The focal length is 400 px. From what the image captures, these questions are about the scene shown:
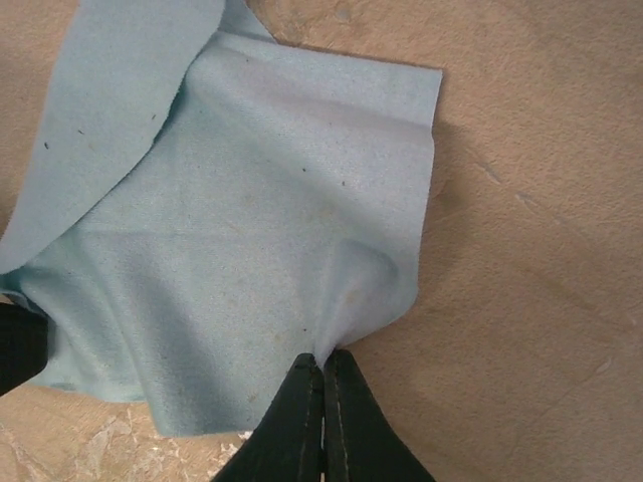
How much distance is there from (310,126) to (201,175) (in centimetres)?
3.1

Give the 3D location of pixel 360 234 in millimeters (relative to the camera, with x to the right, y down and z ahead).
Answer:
(9, -1, 90)

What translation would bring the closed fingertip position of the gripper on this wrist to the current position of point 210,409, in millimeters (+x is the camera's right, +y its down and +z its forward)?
(-30, 11, 6)

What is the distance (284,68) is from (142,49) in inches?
1.48

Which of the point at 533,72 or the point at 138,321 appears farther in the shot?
the point at 138,321

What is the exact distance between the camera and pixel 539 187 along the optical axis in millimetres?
84

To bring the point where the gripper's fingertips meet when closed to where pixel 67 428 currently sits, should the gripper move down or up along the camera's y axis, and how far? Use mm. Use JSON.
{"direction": "down", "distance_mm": 23}

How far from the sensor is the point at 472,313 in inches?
3.49

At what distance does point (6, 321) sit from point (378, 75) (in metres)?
0.109

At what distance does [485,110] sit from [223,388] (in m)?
0.091

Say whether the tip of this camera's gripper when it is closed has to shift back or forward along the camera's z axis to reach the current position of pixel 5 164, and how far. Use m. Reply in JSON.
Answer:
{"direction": "forward", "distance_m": 0.018}

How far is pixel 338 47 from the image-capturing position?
91mm

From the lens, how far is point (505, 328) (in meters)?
0.087

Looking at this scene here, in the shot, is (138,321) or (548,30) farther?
(138,321)

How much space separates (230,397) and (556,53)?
0.109 metres

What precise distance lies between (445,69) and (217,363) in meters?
0.089

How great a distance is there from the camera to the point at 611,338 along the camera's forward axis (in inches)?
3.26

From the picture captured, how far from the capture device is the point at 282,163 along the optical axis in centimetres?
9.3

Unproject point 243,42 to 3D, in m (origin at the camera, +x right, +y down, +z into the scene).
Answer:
(-0.019, -0.047, 0.094)

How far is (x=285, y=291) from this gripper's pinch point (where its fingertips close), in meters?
0.022

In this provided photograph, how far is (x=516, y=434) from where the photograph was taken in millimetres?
89

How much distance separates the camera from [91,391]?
110 mm

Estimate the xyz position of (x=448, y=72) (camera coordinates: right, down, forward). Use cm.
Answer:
(2.8, -3.7, 8.6)

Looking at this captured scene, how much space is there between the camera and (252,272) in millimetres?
97
